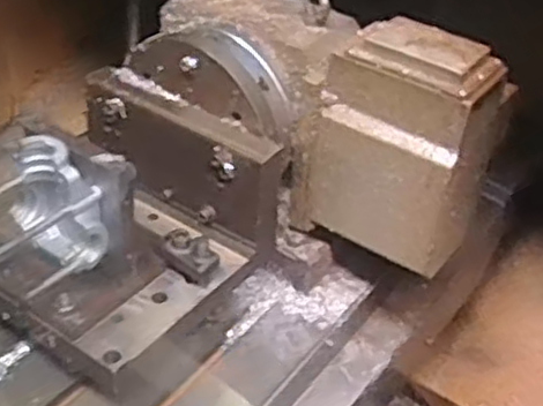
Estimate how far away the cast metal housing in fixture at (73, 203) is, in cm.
91.5
